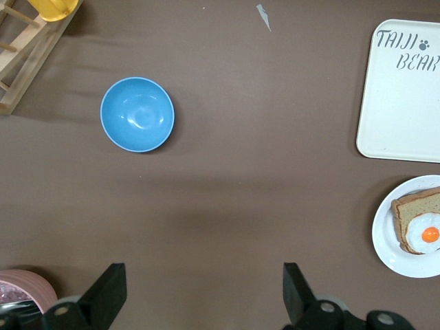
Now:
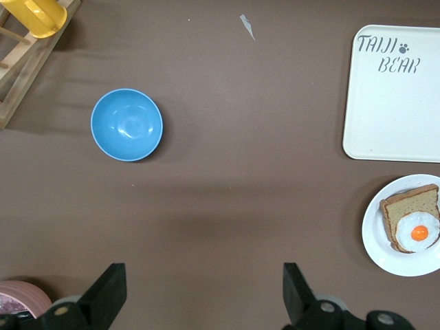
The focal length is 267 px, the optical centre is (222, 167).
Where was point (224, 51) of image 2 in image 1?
[239, 42]
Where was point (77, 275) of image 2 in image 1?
[81, 266]
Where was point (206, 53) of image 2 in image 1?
[220, 44]
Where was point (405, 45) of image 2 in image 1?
[426, 42]
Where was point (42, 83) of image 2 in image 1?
[51, 69]
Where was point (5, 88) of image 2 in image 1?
[13, 72]
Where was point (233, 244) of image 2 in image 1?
[240, 240]
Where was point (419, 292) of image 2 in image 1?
[425, 294]
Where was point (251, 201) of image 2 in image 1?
[261, 197]
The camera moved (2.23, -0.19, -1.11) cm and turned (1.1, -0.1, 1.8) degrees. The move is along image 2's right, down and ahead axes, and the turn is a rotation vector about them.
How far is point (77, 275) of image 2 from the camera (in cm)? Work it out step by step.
Match in image 1: (81, 266)
Lens distortion: small
With the camera's turn undone = (81, 266) rotated by (-1.1, 0.1, -1.8) degrees = (84, 276)
Shift in x = 84 - 77 = 7 px, too small to triangulate
Depth ≈ 58.8 cm
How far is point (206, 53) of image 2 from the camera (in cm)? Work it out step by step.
Match in image 1: (220, 44)
Lens distortion: small
With the camera's turn undone = (220, 44) rotated by (-1.1, 0.1, -1.8) degrees = (217, 50)
Shift in x = 217 - 206 = 11 px
Pixels from centre = 217 - 222 = -5 px
Depth = (focal length * move right - pixels from centre * move ahead) / shift = (267 * 2.23 - (-5) * (-1.11)) / 11 = (595.41 - 5.55) / 11 = 589.86 / 11 = 53.6 cm
